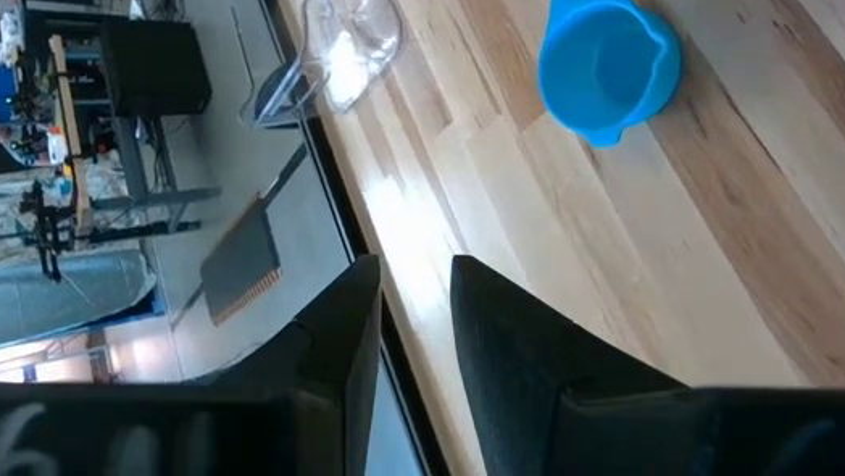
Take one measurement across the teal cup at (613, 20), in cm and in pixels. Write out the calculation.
True span ≈ 6.4 cm
Opposite edges: (547, 20), (666, 20)
Apparent span = 666 − 547 = 119 px
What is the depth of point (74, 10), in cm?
447.5
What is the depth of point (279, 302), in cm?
297.8
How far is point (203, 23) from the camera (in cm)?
357.5
